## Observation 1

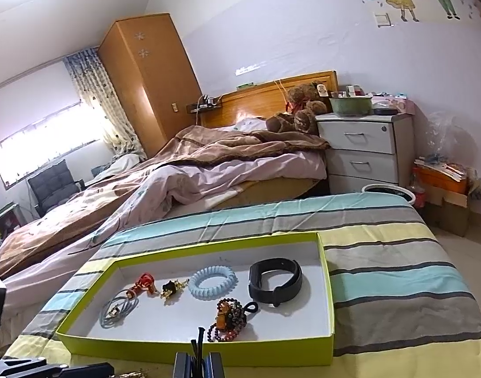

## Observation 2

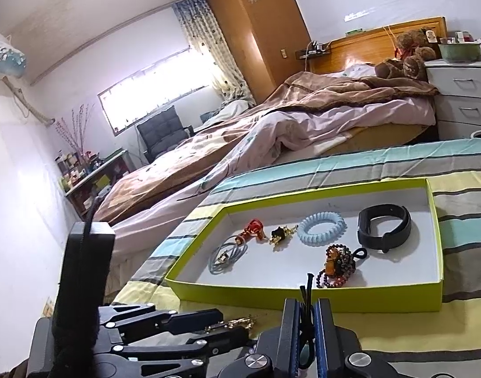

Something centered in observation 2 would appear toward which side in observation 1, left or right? Left.
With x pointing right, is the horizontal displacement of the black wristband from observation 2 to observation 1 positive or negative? Negative.
